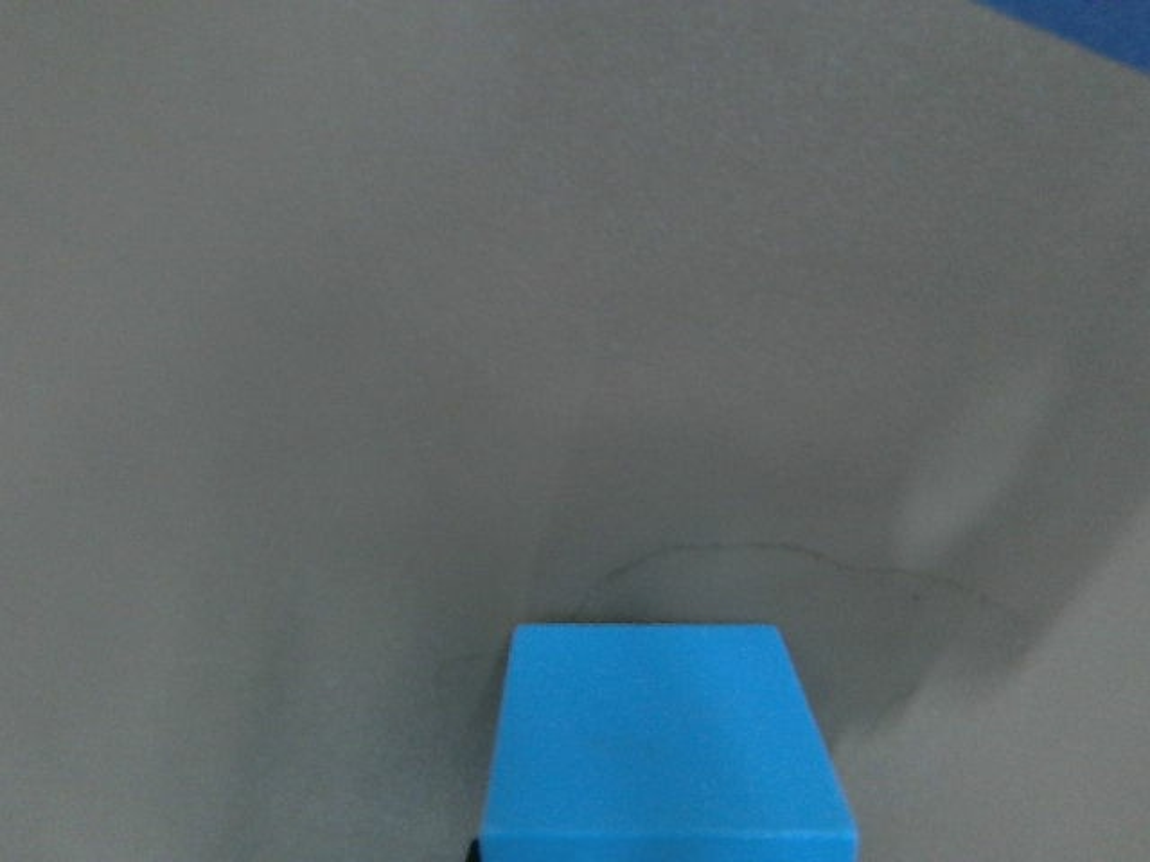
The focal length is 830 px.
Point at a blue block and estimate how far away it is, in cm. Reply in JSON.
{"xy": [656, 744], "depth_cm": 11.7}
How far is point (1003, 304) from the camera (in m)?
0.13
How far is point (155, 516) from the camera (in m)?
0.15
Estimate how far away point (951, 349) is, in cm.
13.6
